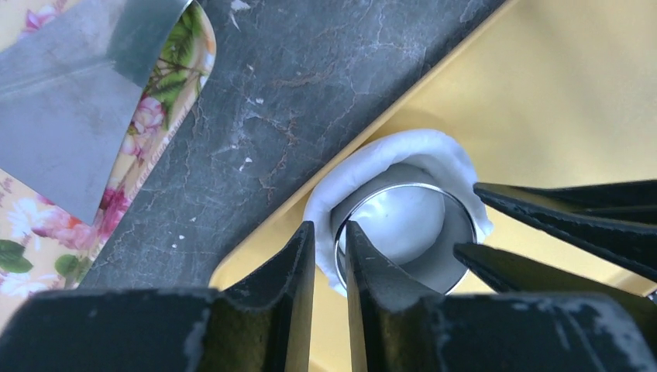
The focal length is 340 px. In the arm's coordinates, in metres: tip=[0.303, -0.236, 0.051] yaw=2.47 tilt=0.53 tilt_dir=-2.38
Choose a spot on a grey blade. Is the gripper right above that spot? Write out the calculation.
Grey blade: pixel (76, 69)
Going straight down, the gripper lands at: (326, 211)
Gap right in the picture ≈ -0.108 m
Gap up in the picture ≈ 0.068 m
Picture right, in the arm's axes = (cos(yaw), sin(yaw)) = (cos(2.47), sin(2.47)) = (-0.783, 0.622)
Picture up, in the arm's axes = (-sin(yaw), cos(yaw)) = (-0.622, -0.783)
Move = gap right * picture right + gap up * picture up = -0.108 * (-0.783, 0.622) + 0.068 * (-0.622, -0.783) = (0.042, -0.120) m
New position = tip + move = (0.303, -0.236) + (0.042, -0.120) = (0.345, -0.356) m
Distance to move = sqrt(0.042^2 + (-0.120)^2) = 0.127 m
Lined up (within 0.02 m)? 0.127 >= 0.02, so no
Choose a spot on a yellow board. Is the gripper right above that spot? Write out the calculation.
Yellow board: pixel (539, 93)
Going straight down, the gripper lands at: (326, 211)
Gap right in the picture ≈ 0.116 m
Gap up in the picture ≈ 0.053 m
Picture right, in the arm's axes = (cos(yaw), sin(yaw)) = (cos(2.47), sin(2.47)) = (-0.783, 0.622)
Picture up, in the arm's axes = (-sin(yaw), cos(yaw)) = (-0.622, -0.783)
Move = gap right * picture right + gap up * picture up = 0.116 * (-0.783, 0.622) + 0.053 * (-0.622, -0.783) = (-0.124, 0.031) m
New position = tip + move = (0.303, -0.236) + (-0.124, 0.031) = (0.179, -0.205) m
Distance to move = sqrt((-0.124)^2 + 0.031^2) = 0.128 m
Lined up (within 0.02 m)? 0.128 >= 0.02, so no
